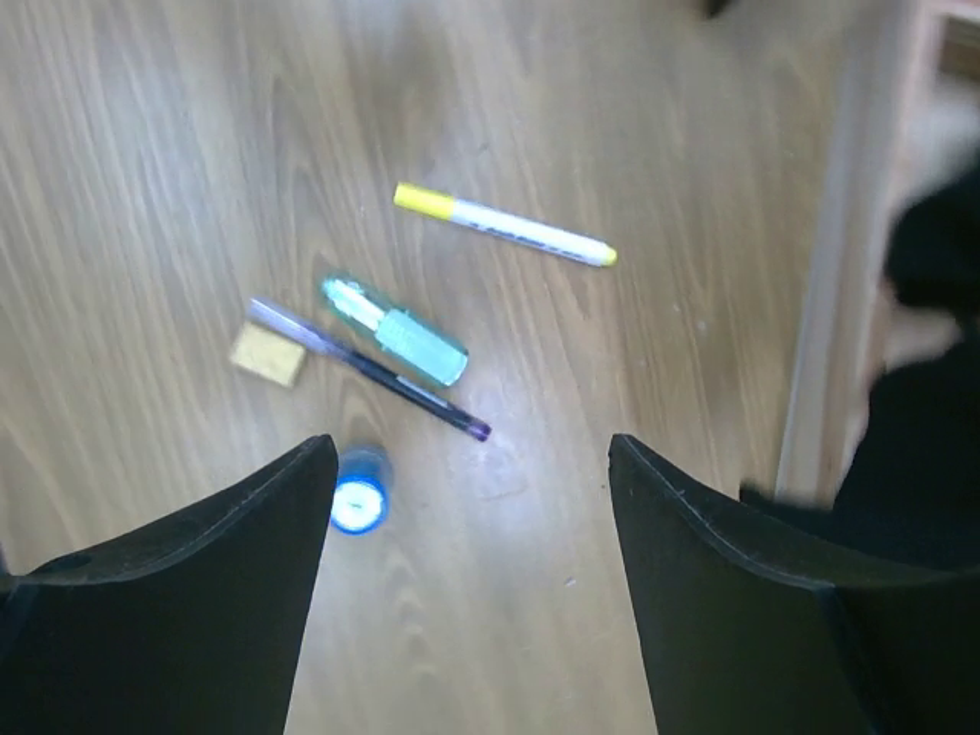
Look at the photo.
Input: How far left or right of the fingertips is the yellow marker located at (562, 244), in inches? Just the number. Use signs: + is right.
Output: +1.8
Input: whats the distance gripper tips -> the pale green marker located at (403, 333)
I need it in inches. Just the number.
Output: 6.7
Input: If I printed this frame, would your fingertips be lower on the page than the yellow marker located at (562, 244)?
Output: yes
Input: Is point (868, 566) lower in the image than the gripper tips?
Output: yes
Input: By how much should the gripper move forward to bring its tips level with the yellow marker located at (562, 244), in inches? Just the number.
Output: 7.2
